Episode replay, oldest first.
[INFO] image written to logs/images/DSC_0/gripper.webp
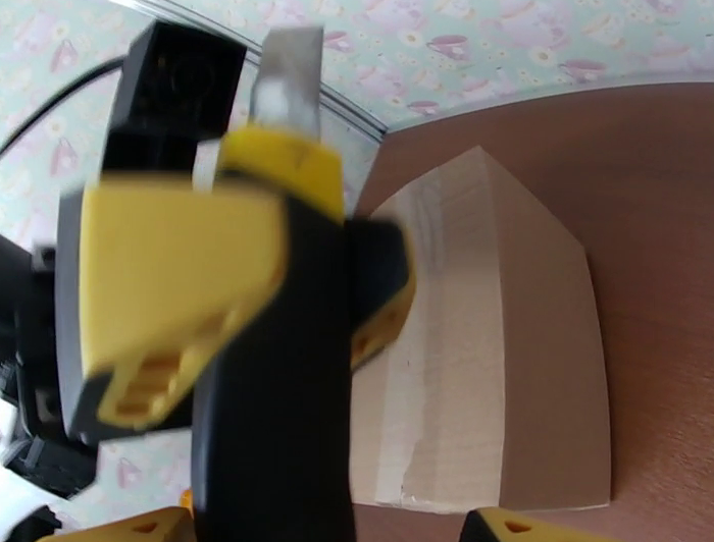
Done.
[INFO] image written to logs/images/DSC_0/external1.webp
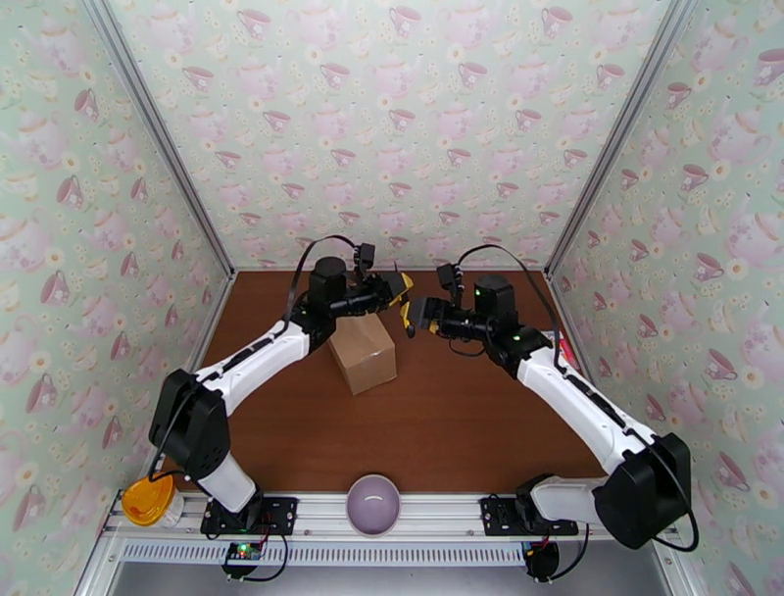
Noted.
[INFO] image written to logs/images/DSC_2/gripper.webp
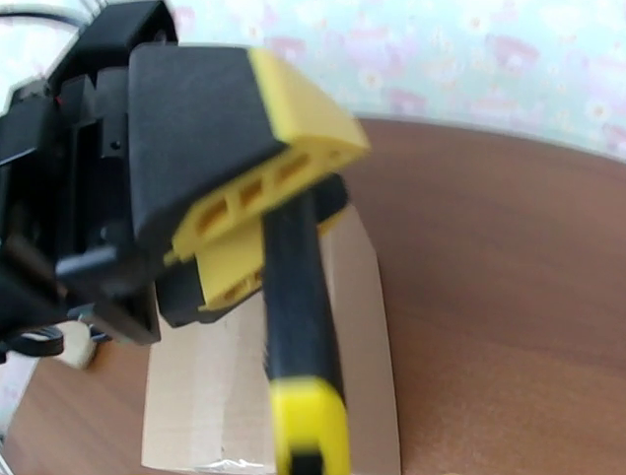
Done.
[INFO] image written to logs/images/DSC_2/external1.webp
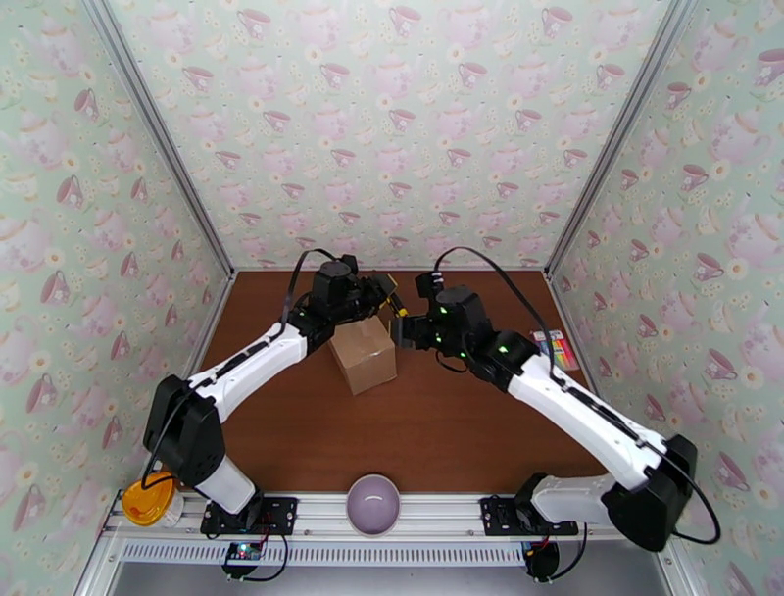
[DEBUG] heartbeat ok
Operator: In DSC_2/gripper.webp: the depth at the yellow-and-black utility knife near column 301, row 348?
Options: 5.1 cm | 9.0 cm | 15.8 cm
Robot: 9.0 cm
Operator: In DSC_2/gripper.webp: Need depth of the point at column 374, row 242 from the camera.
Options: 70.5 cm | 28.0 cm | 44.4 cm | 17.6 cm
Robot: 44.4 cm
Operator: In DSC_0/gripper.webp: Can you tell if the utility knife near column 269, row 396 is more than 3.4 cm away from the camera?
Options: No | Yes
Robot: Yes
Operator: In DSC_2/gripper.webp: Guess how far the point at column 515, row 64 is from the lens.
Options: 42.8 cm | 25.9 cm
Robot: 42.8 cm
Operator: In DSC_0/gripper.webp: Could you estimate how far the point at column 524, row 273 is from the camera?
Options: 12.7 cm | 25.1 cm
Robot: 25.1 cm
